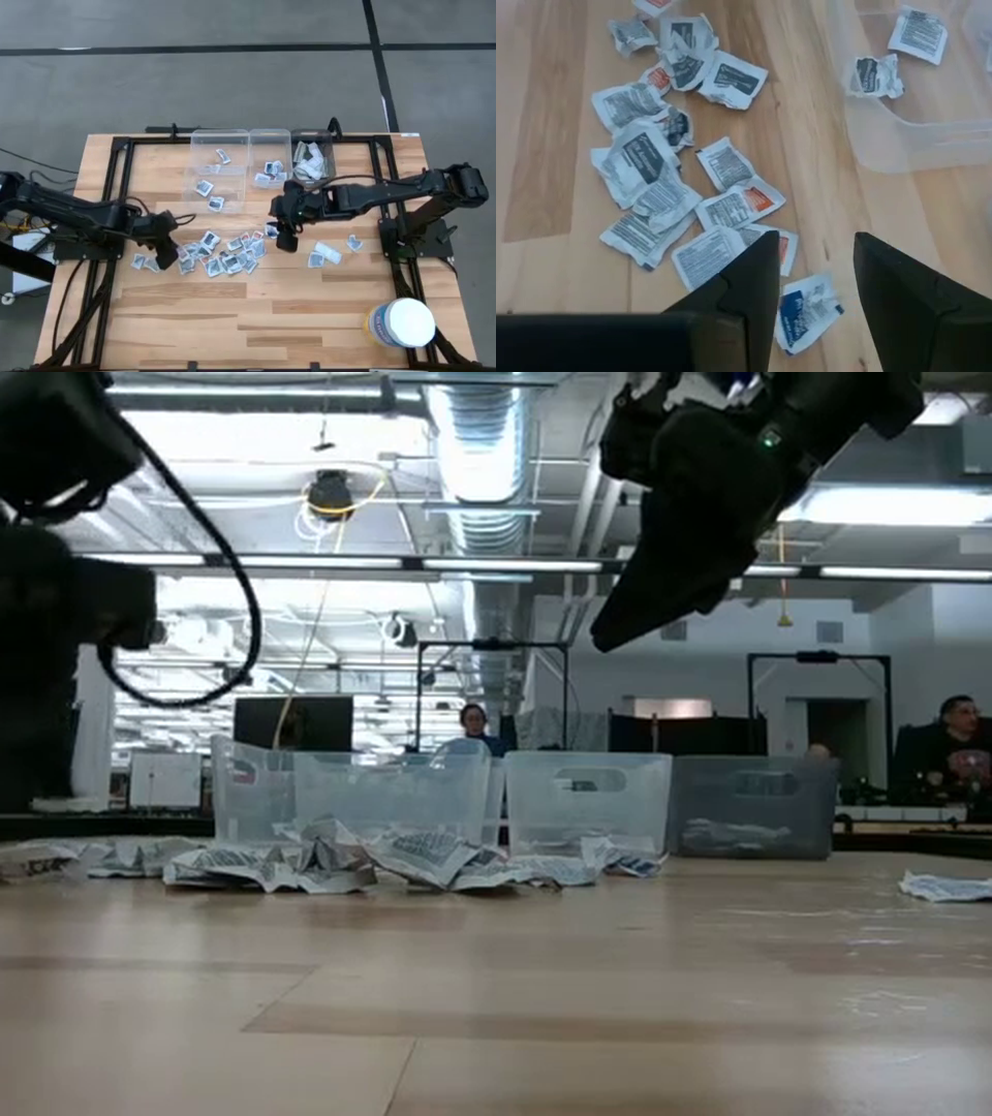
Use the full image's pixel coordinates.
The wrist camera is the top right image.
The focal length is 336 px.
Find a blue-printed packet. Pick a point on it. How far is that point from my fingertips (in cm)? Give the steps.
Where the fingertips would meet: pixel (817, 243), depth: about 10.9 cm
Blue-printed packet: pixel (804, 304), depth: about 22.5 cm
Ahead = object depth - fingertip depth = 22.5 - 10.9 = 11.6 cm
Right of the fingertips: about 0.3 cm
Down from the fingertips: about 6.1 cm
Distance = sqrt(ahead^2 + right^2 + down^2) = sqrt(11.6^2 + 0.3^2 + 6.1^2) = 13.1 cm
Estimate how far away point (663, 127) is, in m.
0.263
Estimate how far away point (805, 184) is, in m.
0.263
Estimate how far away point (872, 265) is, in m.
0.087
